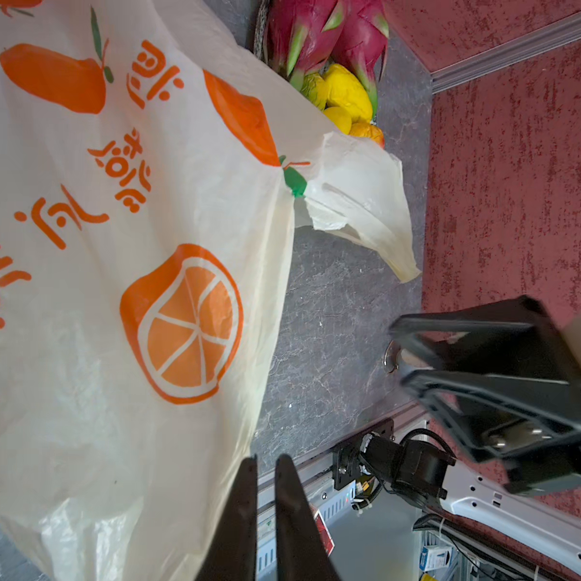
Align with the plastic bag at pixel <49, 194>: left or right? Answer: left
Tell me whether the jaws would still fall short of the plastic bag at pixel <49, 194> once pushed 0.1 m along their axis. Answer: nope
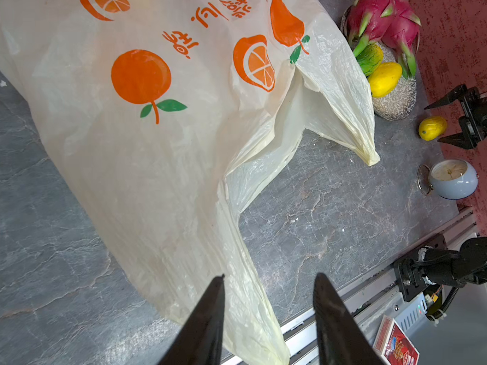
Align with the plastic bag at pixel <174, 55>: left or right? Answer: left
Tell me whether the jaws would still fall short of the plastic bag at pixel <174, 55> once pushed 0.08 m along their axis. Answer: yep
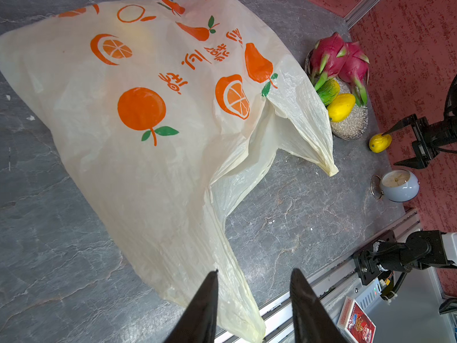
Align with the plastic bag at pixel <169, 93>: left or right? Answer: left
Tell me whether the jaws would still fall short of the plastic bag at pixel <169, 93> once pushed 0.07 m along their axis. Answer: yep
